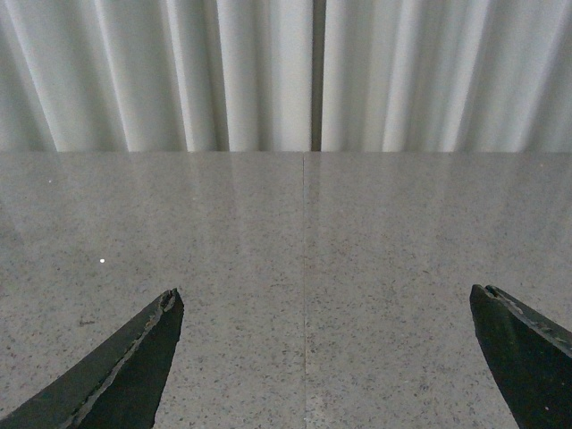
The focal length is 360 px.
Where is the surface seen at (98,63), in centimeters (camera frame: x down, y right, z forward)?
(-28.2, -34.0, 63.9)

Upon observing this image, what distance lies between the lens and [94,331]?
0.301 meters

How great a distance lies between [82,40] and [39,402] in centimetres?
73.3

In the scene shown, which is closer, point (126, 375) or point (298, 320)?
point (126, 375)

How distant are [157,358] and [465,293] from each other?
336 mm

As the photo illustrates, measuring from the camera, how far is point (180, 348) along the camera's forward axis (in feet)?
0.945

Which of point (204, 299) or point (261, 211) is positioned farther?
point (261, 211)

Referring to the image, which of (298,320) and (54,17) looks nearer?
(298,320)

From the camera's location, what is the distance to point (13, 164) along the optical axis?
24.45 inches

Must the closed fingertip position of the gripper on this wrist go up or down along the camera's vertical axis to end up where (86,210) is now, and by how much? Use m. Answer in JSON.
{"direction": "up", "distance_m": 0.034}

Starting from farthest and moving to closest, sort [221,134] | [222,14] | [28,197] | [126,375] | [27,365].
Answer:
[221,134] → [222,14] → [28,197] → [27,365] → [126,375]

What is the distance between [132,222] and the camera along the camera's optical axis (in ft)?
1.495

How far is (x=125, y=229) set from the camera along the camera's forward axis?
1.446ft

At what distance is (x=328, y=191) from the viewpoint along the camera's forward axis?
538mm

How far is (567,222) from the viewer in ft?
1.525

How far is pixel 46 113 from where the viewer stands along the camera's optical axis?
656 mm

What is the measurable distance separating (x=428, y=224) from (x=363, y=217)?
0.083 metres

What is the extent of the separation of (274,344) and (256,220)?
0.201 m

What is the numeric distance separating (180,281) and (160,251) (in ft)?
0.199

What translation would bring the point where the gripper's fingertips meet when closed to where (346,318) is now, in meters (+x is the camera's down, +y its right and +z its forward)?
(0.067, 0.046, 0.217)

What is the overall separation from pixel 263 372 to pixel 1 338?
0.222m

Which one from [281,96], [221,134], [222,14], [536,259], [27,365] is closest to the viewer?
[27,365]

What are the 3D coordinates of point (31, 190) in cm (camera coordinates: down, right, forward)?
(-4.2, -38.5, 53.3)

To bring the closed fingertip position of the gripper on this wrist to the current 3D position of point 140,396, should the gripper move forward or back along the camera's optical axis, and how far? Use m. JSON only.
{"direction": "back", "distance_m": 0.023}

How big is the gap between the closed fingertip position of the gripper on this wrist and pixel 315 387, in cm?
18.9

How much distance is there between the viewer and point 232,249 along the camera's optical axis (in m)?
0.405

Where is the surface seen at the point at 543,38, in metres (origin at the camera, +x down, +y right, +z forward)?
(-0.300, 0.429, 0.588)
